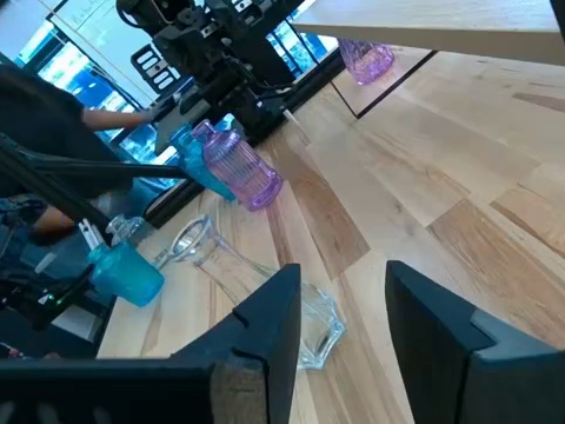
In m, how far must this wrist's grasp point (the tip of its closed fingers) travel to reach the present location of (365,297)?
0.188

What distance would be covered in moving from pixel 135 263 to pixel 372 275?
0.374 metres

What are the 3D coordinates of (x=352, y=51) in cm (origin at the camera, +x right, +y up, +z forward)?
(10.6, 24.2, 56.8)

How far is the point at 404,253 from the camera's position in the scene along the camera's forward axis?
28.8cm

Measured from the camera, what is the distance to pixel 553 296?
19.4cm

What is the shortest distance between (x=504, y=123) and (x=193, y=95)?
18.68 inches

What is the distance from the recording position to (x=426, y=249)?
276 millimetres

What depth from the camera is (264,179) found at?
0.507 m

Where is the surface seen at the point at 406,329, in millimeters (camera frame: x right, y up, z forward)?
(28, -27, 84)

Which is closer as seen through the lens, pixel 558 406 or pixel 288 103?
pixel 558 406

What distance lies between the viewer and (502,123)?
0.312 meters

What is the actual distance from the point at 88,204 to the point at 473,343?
2.634 feet

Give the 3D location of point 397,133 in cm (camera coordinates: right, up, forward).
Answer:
(12.8, 8.7, 41.5)

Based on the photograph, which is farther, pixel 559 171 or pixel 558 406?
pixel 559 171

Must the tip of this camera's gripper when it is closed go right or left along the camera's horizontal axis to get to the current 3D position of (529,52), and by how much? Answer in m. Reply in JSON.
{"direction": "right", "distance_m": 0.057}

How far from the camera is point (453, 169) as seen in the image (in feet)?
1.031

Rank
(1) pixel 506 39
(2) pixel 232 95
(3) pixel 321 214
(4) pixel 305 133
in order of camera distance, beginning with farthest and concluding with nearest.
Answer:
(2) pixel 232 95 > (4) pixel 305 133 > (3) pixel 321 214 > (1) pixel 506 39

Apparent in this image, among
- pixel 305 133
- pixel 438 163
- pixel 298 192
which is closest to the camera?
pixel 438 163

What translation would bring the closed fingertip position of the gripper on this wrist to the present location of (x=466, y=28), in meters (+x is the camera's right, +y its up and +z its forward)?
(0.049, 0.085, 0.025)

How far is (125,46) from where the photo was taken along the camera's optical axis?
2.915 metres

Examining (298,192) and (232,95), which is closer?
(298,192)

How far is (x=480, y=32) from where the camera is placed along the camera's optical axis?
12.5cm

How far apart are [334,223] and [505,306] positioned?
0.629 ft

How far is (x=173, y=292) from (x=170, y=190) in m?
0.350

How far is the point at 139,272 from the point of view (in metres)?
0.548

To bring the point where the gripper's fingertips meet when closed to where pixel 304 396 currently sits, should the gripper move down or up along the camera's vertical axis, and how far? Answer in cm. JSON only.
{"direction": "down", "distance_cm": 10.9}

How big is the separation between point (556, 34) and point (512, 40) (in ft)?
0.061
